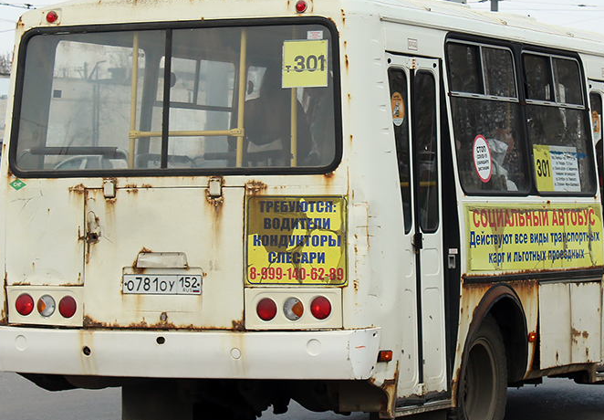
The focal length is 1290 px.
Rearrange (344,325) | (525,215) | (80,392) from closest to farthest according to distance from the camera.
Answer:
(344,325)
(525,215)
(80,392)

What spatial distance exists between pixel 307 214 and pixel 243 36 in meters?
1.08

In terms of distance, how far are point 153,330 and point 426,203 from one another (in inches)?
65.5

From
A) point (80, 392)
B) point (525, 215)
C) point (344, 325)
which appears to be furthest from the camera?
point (80, 392)

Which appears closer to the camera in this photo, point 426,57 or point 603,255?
point 426,57

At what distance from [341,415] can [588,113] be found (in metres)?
2.97

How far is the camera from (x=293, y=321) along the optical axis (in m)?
6.64

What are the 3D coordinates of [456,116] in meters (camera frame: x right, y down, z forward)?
(0.92, -0.56, 7.67)

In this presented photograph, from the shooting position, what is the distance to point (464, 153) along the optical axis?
304 inches

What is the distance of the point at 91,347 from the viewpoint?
275 inches

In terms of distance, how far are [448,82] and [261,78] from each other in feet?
4.18

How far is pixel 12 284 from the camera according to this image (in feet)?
23.8

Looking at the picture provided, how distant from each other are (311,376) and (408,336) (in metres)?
0.68

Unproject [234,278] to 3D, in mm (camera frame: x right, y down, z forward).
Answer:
(-349, 359, 6781)

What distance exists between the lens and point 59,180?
7.27m

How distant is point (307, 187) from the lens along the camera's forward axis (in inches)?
264

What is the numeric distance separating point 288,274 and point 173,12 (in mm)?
1639

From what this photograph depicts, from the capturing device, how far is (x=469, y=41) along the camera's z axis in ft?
25.9

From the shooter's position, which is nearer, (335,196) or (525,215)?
(335,196)

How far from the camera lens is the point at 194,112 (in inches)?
279

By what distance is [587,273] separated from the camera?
29.3 ft

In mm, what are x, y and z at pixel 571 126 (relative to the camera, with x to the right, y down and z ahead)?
(1898, -586, 9020)
